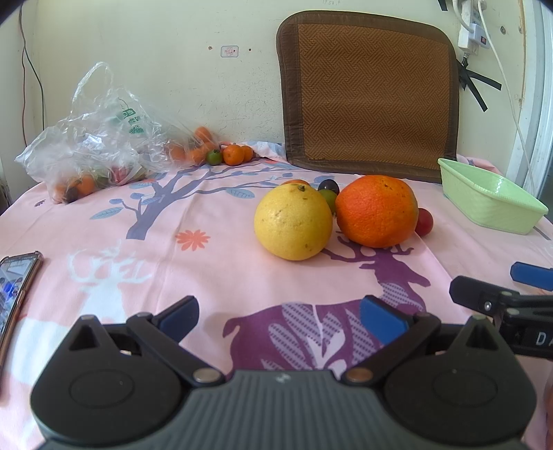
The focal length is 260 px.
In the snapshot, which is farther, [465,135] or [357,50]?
[465,135]

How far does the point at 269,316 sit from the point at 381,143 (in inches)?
17.85

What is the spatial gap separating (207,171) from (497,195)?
1.388ft

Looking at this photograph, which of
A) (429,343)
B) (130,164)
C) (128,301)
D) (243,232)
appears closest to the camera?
(429,343)

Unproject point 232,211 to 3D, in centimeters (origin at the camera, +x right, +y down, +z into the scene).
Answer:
(-5.5, -2.9, 27.6)

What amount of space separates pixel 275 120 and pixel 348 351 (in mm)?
455

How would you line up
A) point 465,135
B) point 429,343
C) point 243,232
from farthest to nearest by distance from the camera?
point 465,135, point 243,232, point 429,343

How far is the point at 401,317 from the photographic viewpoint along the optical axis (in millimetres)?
98

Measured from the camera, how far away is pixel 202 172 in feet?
1.248

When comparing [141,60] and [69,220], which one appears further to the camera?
[141,60]

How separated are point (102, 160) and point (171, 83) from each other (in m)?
0.218

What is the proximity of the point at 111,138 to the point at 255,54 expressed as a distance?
0.305 meters

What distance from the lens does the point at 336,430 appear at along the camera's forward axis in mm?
41

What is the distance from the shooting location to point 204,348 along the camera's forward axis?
139 millimetres

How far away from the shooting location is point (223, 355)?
136 mm

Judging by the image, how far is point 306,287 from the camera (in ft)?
0.607

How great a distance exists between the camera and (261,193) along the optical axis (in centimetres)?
32.0

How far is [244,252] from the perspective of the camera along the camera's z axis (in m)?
0.216

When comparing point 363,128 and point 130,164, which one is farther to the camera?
point 363,128

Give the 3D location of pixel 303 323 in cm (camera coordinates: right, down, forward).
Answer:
(1.4, 5.4, 15.8)

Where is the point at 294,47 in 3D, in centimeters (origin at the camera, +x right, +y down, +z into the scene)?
(2.2, -35.2, 38.1)

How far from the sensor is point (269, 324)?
15.6 centimetres

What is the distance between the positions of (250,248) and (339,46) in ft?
1.379
